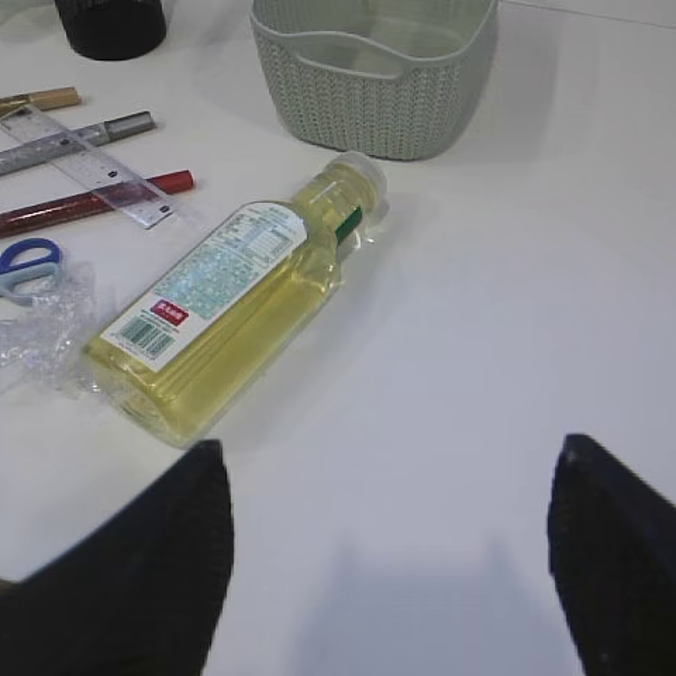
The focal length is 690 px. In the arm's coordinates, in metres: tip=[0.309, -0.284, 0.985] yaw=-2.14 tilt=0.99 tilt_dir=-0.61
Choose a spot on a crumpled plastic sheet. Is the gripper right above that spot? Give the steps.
Crumpled plastic sheet: pixel (19, 340)
Spot straight below the gripper: (350, 636)
Offset right in the image ≈ -0.176 m
Offset up in the image ≈ 0.143 m
Image right, in the arm's axes = (cos(yaw), sin(yaw)) = (cos(-2.14), sin(-2.14)) = (-0.539, -0.842)
Image up, in the arm's axes = (-sin(yaw), cos(yaw)) = (0.842, -0.539)
Move = offset right · image right + offset up · image up = -0.176 · (-0.539, -0.842) + 0.143 · (0.842, -0.539) = (0.215, 0.071) m
New position = tip + move = (0.309, -0.284) + (0.215, 0.071) = (0.524, -0.213) m
Distance to move = √(0.215² + 0.071²) = 0.226 m
Lined up (within 0.02 m)? 0.226 ≥ 0.02, so no
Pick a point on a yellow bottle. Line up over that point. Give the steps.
Yellow bottle: pixel (230, 302)
Spot straight below the gripper: (350, 636)
Offset right in the image ≈ -0.064 m
Offset up in the image ≈ 0.148 m
Image right, in the arm's axes = (cos(yaw), sin(yaw)) = (cos(-2.14), sin(-2.14)) = (-0.539, -0.842)
Image up, in the arm's axes = (-sin(yaw), cos(yaw)) = (0.842, -0.539)
Move = offset right · image right + offset up · image up = -0.064 · (-0.539, -0.842) + 0.148 · (0.842, -0.539) = (0.159, -0.026) m
New position = tip + move = (0.309, -0.284) + (0.159, -0.026) = (0.468, -0.310) m
Distance to move = √(0.159² + (-0.026)²) = 0.161 m
Lined up to begin with (within 0.02 m)? 0.161 ≥ 0.02, so no
